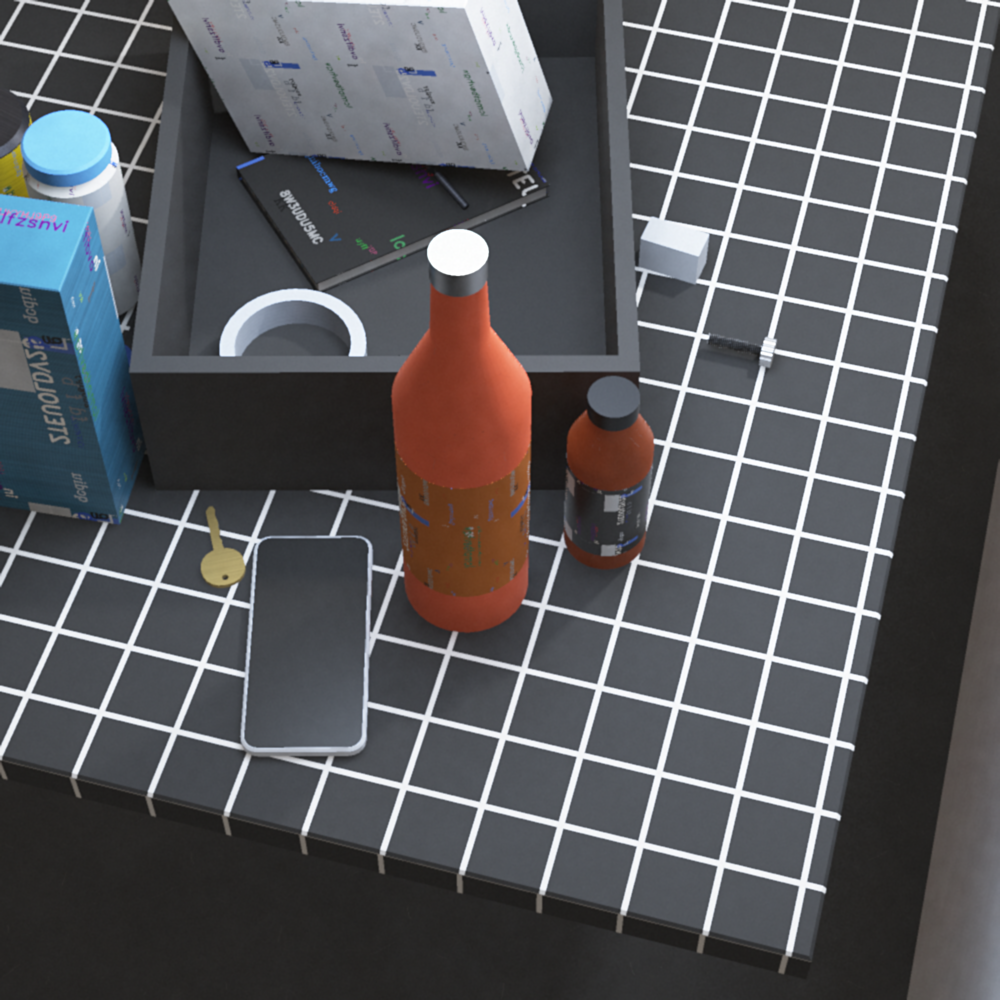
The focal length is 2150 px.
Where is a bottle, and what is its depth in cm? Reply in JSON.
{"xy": [462, 452], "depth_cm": 114.9}
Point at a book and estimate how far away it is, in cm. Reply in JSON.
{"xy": [373, 208], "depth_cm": 147.8}
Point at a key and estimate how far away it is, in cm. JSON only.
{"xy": [221, 559], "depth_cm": 132.6}
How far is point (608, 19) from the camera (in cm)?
143.4
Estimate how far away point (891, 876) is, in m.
2.14
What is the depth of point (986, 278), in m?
2.60
